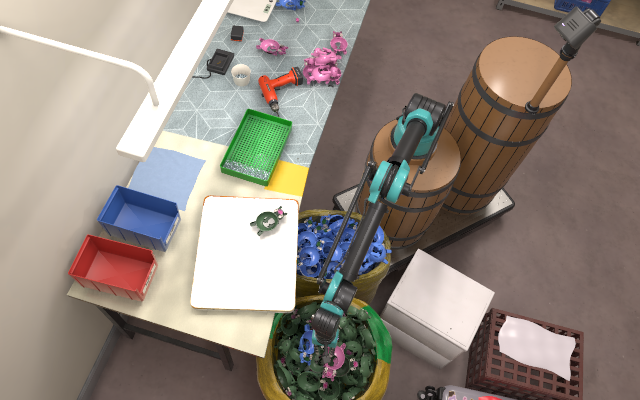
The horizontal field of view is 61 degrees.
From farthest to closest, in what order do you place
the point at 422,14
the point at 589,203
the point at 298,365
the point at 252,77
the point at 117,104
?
1. the point at 422,14
2. the point at 589,203
3. the point at 252,77
4. the point at 298,365
5. the point at 117,104

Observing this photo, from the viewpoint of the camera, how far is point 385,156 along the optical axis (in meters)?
2.15

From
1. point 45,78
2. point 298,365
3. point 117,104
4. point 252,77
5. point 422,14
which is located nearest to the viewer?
point 45,78

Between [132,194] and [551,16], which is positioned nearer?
[132,194]

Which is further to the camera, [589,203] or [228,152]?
[589,203]

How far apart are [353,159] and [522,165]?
3.193 feet

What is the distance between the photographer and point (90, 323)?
215.6cm

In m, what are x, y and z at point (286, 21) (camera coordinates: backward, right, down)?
(-2.552, -0.159, -0.847)

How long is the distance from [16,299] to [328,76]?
1.47 metres

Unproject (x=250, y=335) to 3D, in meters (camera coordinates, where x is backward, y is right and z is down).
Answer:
(-1.833, -0.237, 0.461)

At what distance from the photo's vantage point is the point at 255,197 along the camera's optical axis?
2055mm

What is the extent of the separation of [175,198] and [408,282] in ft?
3.29

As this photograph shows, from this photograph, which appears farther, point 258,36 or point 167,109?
point 258,36

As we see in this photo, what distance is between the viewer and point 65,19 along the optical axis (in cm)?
145.5

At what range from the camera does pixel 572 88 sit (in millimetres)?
3389

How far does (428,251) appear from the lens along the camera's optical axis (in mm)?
2631

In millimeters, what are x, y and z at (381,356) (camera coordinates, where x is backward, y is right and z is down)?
(-2013, 230, 585)

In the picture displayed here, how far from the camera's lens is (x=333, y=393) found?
1.99 m

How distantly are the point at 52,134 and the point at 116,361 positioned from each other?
4.155ft

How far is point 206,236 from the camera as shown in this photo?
6.442ft

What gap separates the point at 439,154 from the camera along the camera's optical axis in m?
2.17

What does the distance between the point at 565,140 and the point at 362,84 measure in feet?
4.10

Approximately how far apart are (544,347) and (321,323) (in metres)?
1.17
